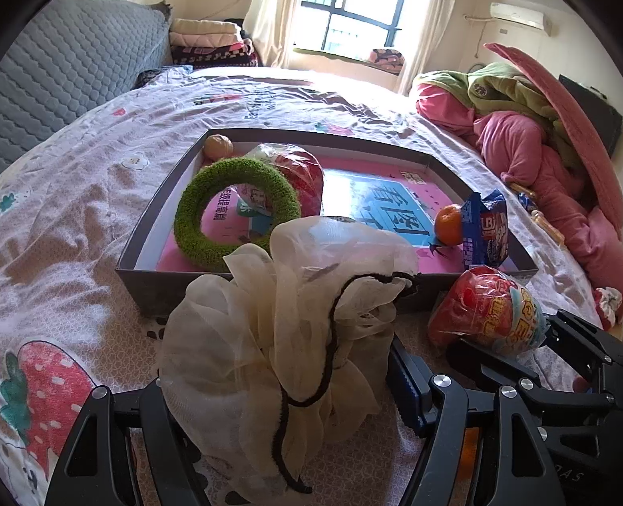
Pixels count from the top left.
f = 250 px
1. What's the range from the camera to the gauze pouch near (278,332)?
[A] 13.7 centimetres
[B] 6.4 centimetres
B
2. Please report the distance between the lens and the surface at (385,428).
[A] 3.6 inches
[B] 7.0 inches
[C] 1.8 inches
A
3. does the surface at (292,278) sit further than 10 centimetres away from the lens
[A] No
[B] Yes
A
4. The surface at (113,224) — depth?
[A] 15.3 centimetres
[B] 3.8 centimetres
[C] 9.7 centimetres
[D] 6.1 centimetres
A
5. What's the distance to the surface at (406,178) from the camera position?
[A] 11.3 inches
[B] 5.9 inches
A
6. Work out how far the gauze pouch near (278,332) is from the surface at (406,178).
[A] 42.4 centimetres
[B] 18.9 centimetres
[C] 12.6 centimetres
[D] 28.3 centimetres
D
